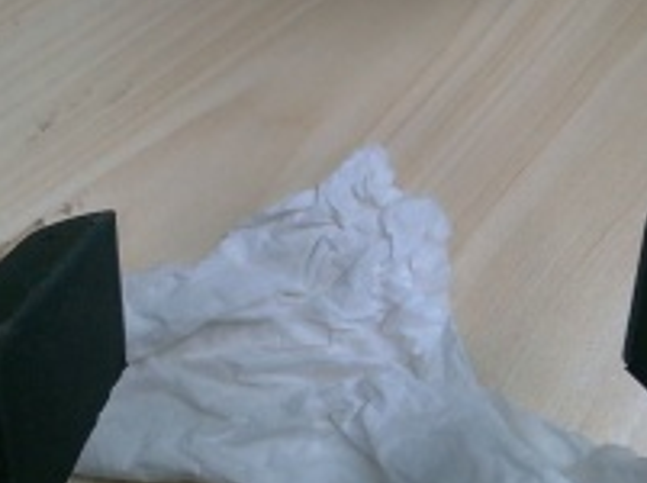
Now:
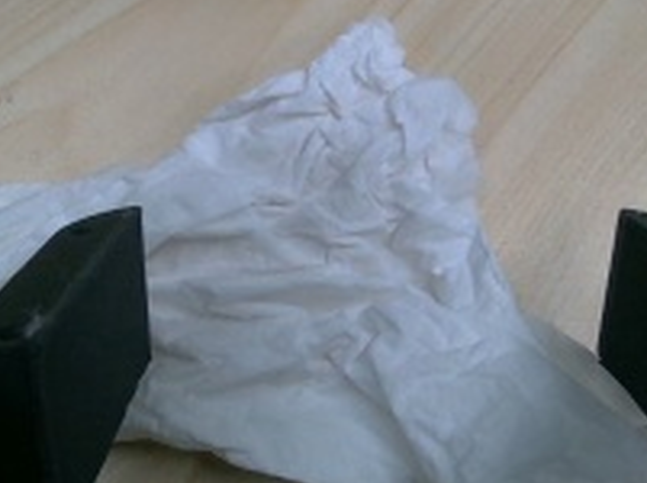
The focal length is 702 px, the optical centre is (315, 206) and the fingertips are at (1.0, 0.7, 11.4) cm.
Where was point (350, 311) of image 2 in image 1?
[348, 382]
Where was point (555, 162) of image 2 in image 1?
[514, 264]
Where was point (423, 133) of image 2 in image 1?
[407, 242]
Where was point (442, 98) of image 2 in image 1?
[423, 213]
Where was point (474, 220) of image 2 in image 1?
[446, 311]
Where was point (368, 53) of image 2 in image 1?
[365, 175]
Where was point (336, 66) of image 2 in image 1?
[340, 185]
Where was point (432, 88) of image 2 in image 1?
[415, 206]
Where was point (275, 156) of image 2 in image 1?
[291, 257]
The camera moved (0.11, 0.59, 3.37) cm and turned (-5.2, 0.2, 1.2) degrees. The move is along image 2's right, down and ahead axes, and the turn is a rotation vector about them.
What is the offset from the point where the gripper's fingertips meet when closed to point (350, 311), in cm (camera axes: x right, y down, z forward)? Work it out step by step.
Match in image 1: (348, 382)
Lens distortion: small
Without the rotation = (348, 382) rotated by (5.2, -0.2, -1.2) degrees = (348, 315)
Parallax in y = 315 - 311 = 4 px, too small to triangulate
Estimated depth ≈ 11.3 cm
Right of the camera = (x - centre x) × depth / focal length = (350 - 315) × 11.3 / 702 = 0.6 cm
Down from the camera = (y - centre y) × depth / focal length = (311 - 206) × 11.3 / 702 = 1.7 cm
From the fingertips = (right, down, depth) - fingertips = (0.6, 1.7, 11.3) - (1.0, 0.7, 11.4) = (-0.4, 1.0, -0.1) cm
Between the fingers? yes
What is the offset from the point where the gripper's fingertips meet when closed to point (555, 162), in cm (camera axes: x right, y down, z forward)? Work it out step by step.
Match in image 1: (514, 264)
Lens distortion: small
Without the rotation = (514, 264) rotated by (5.2, -0.2, -1.2) degrees = (511, 196)
Parallax in x = 511 - 555 = -44 px
Pixels from centre = 511 - 315 = 196 px
Depth = (focal length × move right - pixels from centre × move ahead) / parallax = (702 × 0.11 - 196 × 3.37) / (-44) = (77.22 - 660.52) / (-44) = -583.3 / (-44) = 13.3 cm
Right of the camera = (x - centre x) × depth / focal length = (555 - 315) × 13.3 / 702 = 4.5 cm
Down from the camera = (y - centre y) × depth / focal length = (162 - 206) × 13.3 / 702 = -0.8 cm
From the fingertips = (right, down, depth) - fingertips = (4.5, -0.8, 13.3) - (1.0, 0.7, 11.4) = (3.5, -1.5, 1.9) cm
Between the fingers? no
